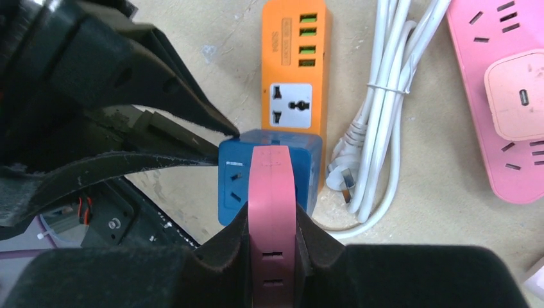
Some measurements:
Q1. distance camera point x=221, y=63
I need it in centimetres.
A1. 26.1

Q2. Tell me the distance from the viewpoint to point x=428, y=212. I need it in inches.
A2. 9.1

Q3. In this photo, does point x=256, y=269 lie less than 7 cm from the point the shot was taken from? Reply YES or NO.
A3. NO

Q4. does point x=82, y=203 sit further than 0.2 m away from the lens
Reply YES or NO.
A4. YES

